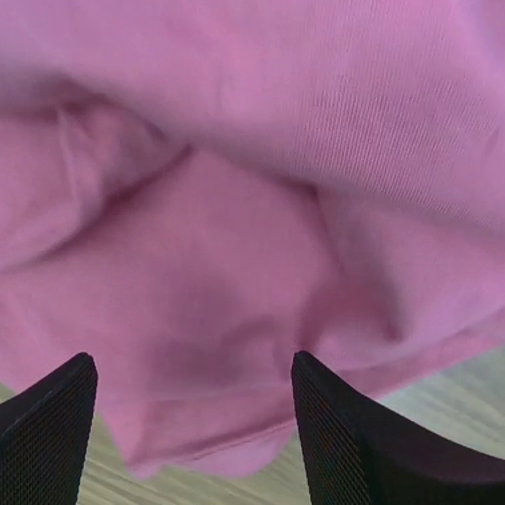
Are my fingertips within 3cm of the pink cloth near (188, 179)? Yes or no? no
